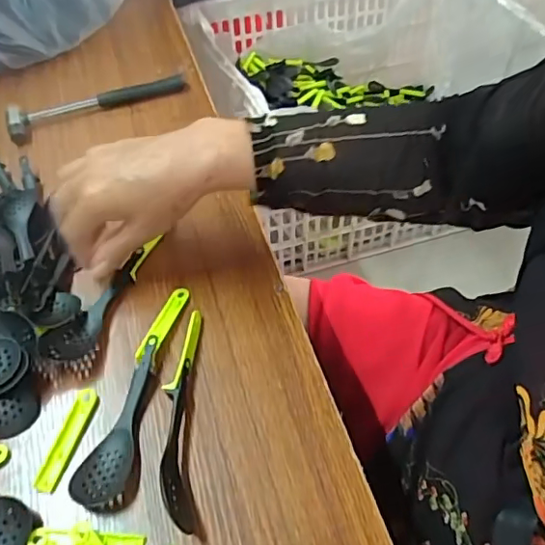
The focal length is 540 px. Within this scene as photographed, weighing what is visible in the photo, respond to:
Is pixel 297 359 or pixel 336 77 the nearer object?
pixel 297 359

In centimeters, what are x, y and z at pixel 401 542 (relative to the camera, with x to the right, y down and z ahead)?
(11.1, 23.1, 46.4)

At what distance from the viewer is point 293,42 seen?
4.745 ft

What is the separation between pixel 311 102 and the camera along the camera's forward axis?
54.38 inches

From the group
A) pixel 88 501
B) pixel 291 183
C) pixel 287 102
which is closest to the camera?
pixel 88 501

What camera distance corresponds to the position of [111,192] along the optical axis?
412 mm

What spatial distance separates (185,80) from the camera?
67.4cm

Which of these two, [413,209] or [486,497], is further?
[413,209]

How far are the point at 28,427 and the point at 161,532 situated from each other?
0.441 feet

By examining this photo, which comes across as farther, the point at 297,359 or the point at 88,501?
the point at 297,359

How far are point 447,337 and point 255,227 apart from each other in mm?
221

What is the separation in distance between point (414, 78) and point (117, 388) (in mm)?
1557

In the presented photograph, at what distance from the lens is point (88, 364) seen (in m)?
0.46

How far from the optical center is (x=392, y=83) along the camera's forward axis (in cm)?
169.3

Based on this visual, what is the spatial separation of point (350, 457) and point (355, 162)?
8.78 inches

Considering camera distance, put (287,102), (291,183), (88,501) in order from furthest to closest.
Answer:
(287,102), (291,183), (88,501)

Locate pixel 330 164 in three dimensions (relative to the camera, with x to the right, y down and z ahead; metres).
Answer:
(0.045, -0.085, 0.424)

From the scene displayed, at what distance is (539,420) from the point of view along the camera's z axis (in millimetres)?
285

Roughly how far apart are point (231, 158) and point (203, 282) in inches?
5.07

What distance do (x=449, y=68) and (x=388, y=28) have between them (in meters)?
0.22

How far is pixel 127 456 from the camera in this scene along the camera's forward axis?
39.5cm

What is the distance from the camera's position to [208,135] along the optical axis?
413 millimetres

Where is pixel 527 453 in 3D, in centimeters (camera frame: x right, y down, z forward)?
(17.0, 12.1, 35.8)
